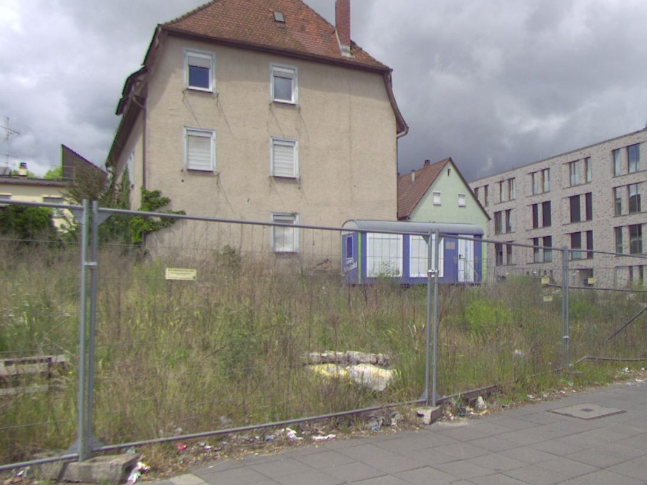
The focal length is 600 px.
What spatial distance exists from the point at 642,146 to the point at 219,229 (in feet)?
131

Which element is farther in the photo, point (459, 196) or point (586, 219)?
point (586, 219)

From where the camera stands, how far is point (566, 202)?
5646 centimetres

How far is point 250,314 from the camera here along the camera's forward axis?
845 cm

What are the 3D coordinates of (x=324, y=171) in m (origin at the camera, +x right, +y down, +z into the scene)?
(0.08, -2.84, 25.51)

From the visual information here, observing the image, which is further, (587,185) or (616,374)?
(587,185)

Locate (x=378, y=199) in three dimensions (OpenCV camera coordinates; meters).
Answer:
(2.42, -1.79, 26.39)

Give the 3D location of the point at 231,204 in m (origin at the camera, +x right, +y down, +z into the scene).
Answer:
(-3.51, -1.40, 23.85)

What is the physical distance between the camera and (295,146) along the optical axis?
25.1m

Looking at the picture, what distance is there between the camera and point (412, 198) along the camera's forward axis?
159 ft

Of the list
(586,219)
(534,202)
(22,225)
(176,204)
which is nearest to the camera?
(22,225)

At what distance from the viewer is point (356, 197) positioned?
85.2 ft

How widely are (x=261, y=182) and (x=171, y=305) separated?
48.7 feet

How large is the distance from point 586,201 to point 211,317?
173 ft

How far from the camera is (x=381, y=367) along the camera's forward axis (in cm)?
763

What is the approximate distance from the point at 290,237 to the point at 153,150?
19.9 ft

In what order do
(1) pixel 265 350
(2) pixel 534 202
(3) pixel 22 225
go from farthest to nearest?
(2) pixel 534 202
(3) pixel 22 225
(1) pixel 265 350

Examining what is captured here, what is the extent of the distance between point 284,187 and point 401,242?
525 cm

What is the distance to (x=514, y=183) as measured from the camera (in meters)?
64.7

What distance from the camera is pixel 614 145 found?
5117 cm

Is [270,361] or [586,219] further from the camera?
[586,219]

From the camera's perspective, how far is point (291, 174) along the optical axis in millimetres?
25024

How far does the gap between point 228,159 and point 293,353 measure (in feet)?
57.3
